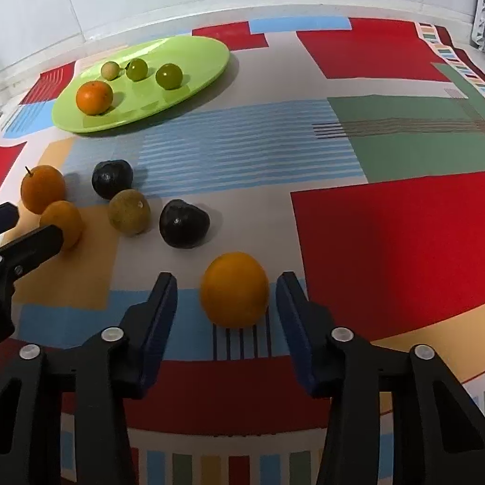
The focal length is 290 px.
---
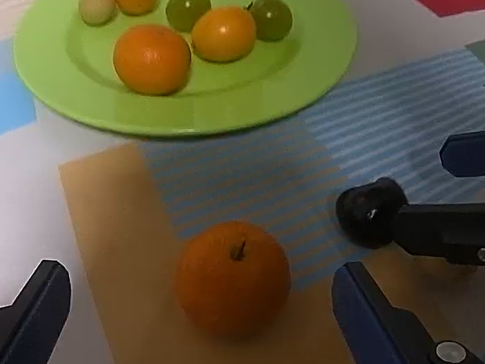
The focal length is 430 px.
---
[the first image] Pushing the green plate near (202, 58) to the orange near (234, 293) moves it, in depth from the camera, closer
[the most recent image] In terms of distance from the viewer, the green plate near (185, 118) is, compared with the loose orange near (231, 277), farther.
